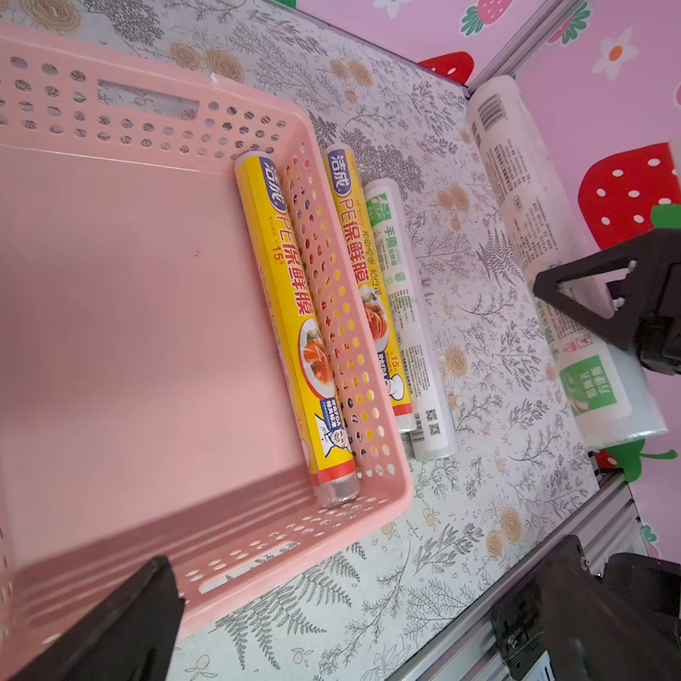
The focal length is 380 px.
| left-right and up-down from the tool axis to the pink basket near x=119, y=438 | left: 175 millimeters, then down: 86 millimeters |
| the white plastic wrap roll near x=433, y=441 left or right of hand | right |
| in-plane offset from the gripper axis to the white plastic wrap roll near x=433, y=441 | right: 66 millimeters, then down: 156 millimeters |
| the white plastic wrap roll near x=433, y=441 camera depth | 374 millimeters |
